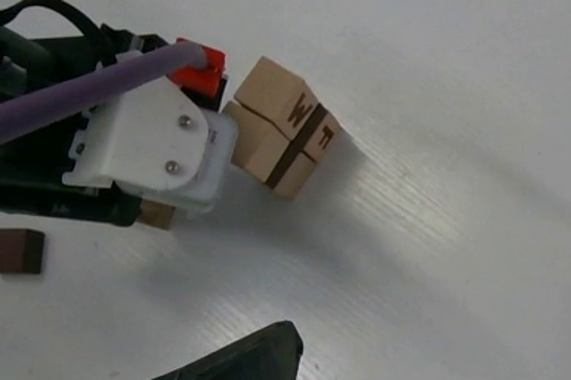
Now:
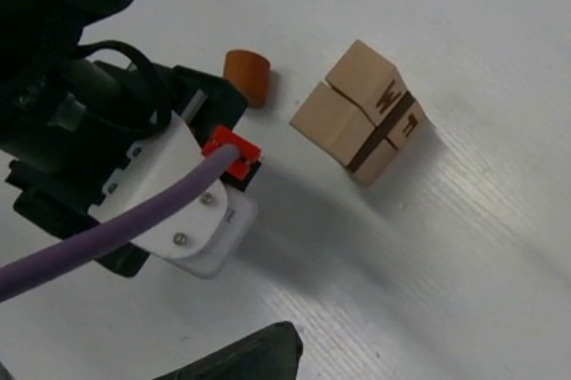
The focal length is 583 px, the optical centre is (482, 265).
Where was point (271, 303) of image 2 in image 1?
[202, 328]
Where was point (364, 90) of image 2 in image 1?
[275, 106]
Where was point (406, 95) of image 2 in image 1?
[317, 107]
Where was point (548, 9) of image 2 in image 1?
[450, 14]
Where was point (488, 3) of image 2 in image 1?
[392, 12]
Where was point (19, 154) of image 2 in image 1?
moved
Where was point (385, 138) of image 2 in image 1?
[301, 151]
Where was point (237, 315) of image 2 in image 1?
[168, 344]
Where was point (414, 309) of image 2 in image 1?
[349, 317]
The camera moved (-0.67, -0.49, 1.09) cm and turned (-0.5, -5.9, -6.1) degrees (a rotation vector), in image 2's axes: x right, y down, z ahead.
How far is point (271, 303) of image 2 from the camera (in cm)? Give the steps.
Same point in image 1: (202, 328)
Lens distortion: small
Without the rotation = (202, 328) rotated by (0.5, 5.9, 6.1) degrees = (268, 295)
Shift in y = 295 - 303 = -8 px, too small to triangulate
Depth by eye ~ 39.0 cm
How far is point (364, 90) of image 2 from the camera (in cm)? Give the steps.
Same point in image 1: (275, 106)
Lens distortion: small
Without the rotation = (275, 106) rotated by (0.5, 5.9, 6.1) degrees = (358, 88)
Shift in x = 358 - 364 = -6 px, too small to triangulate
Depth by eye ~ 31.8 cm
